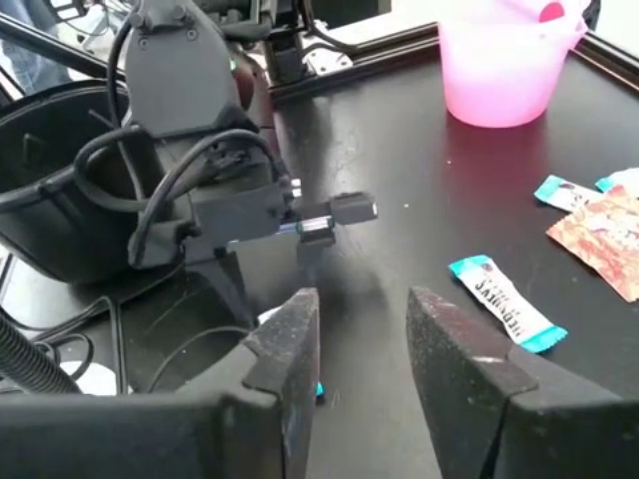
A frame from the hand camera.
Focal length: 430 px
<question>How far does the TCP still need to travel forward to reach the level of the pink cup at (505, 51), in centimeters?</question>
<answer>Looks like 34.4cm.</answer>
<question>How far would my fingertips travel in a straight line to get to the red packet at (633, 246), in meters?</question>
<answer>The gap is 0.320m.</answer>
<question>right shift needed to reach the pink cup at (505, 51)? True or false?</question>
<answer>True.</answer>
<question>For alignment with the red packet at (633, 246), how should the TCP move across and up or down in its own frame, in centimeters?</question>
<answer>It's 22.9cm to the right and 6.8cm down in the gripper's frame.</answer>
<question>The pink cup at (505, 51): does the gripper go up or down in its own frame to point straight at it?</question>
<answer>In gripper coordinates, the vertical direction toward the pink cup at (505, 51) is up.</answer>
